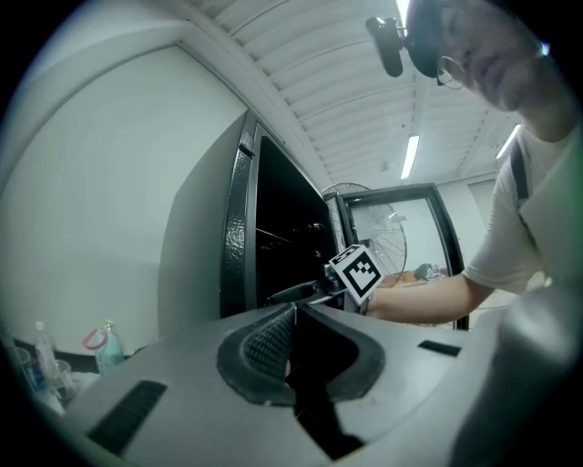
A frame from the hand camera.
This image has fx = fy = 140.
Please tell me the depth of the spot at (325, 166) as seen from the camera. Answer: 2.68 m
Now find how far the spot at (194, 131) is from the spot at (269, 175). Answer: 0.83 m
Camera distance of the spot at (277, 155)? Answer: 0.24 m
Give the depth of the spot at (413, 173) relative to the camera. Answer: 2.32 m
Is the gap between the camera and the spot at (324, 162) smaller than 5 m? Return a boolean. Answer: true
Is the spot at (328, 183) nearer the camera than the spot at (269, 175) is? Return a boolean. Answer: false
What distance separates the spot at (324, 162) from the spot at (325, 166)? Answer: 0.10 m
